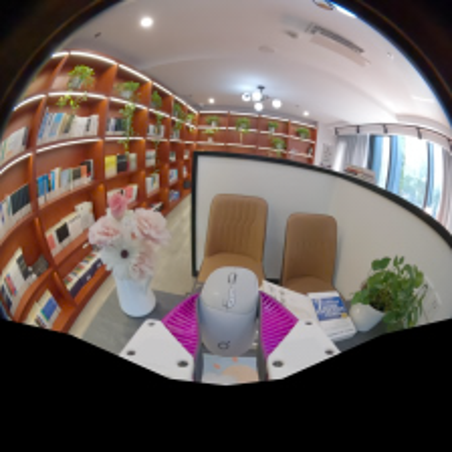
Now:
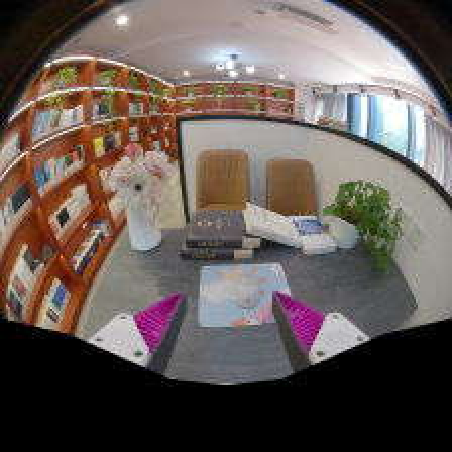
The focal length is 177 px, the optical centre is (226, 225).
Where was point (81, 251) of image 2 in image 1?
[78, 270]
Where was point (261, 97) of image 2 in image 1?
[284, 135]
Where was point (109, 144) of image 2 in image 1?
[123, 164]
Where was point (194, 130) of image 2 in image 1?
[212, 167]
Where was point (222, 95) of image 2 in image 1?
[245, 129]
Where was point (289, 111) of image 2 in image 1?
[311, 153]
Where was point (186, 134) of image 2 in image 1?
[203, 170]
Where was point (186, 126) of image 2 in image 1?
[204, 161]
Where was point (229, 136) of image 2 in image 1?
[249, 179]
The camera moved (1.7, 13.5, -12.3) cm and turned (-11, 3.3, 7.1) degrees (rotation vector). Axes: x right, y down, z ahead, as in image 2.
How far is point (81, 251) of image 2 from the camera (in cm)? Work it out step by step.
Same point in image 1: (78, 270)
Lens distortion: too large to triangulate
Depth by eye ≈ 131.8 cm
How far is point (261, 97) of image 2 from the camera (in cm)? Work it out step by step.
Same point in image 1: (284, 135)
Lens distortion: too large to triangulate
Depth by eye ≈ 351.0 cm
